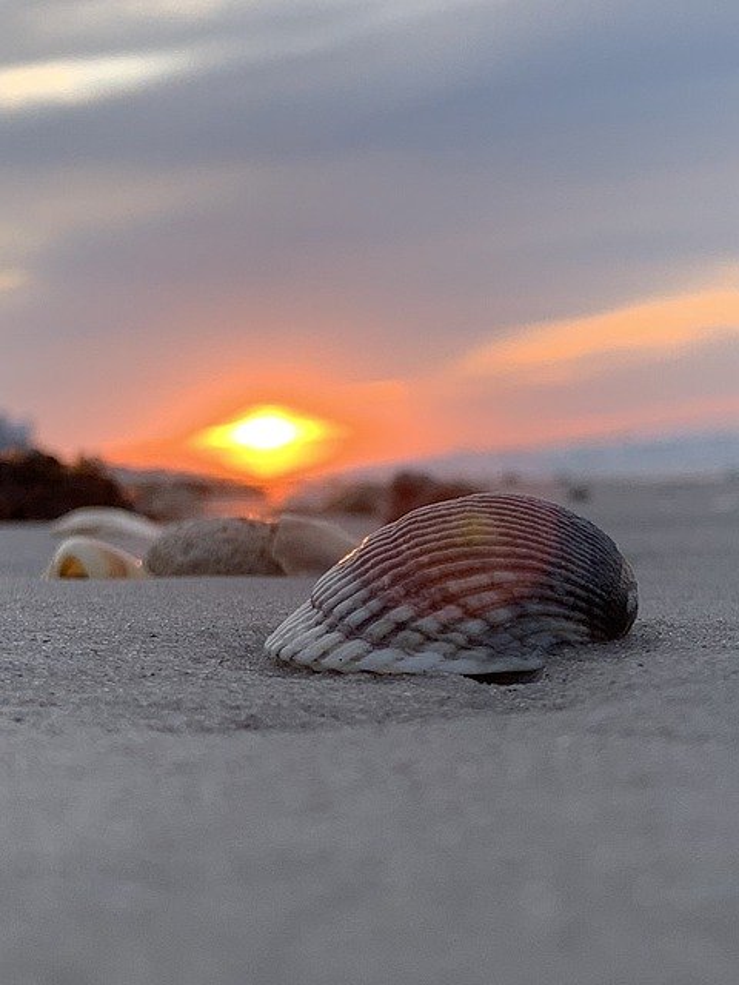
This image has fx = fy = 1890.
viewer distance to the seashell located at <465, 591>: 23.0 cm.
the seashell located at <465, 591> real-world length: 4.5 cm.
